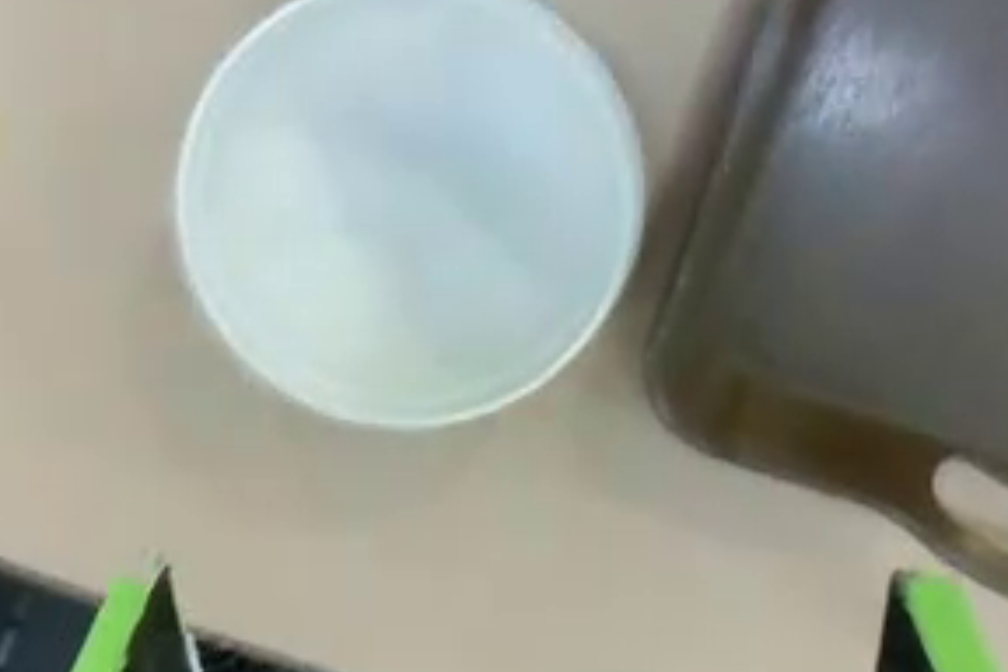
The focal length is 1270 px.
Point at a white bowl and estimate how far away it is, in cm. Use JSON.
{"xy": [411, 194], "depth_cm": 34.8}
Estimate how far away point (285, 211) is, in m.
0.340
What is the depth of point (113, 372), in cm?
36.2
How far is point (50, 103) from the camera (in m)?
0.343
